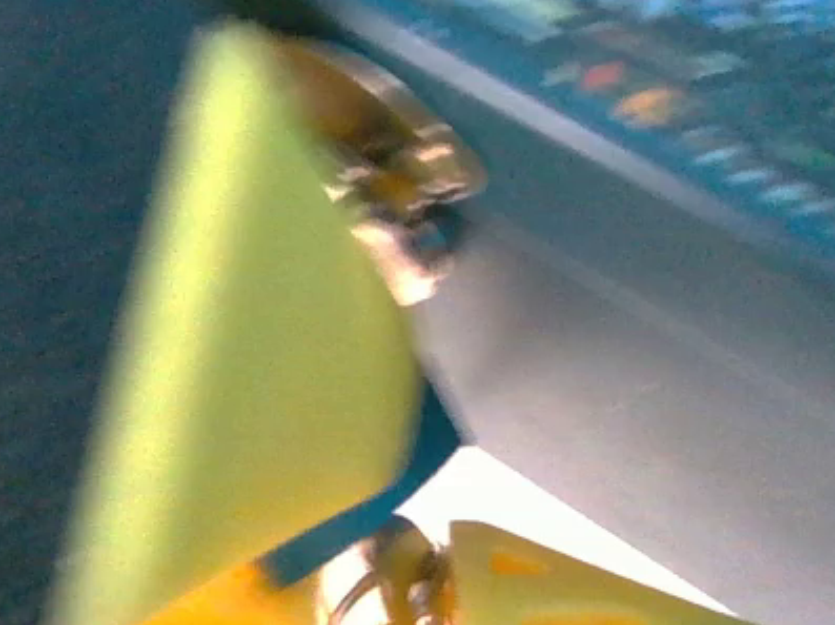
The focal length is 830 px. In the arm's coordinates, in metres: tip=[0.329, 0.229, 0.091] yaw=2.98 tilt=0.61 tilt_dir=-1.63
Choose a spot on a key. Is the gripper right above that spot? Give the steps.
Key: at (390, 605)
Going straight down, the gripper lands at: (385, 564)
Error right in the image ~ 0.001 m
Error up in the image ~ -0.004 m
Image right, in the arm's axes = (cos(yaw), sin(yaw)) = (cos(2.98), sin(2.98)) = (-0.987, 0.161)
Image up, in the arm's axes = (-sin(yaw), cos(yaw)) = (-0.161, -0.987)
Move = error right * image right + error up * image up = 0.001 * (-0.987, 0.161) + (-0.004) * (-0.161, -0.987) = (0.000, 0.004) m
Target = tip + move = (0.329, 0.229) + (0.000, 0.004) = (0.329, 0.233) m
Length of the move = sqrt(0.000**2 + 0.004**2) = 0.004 m
Lined up (within 0.02 m)? 0.004 < 0.02, so yes
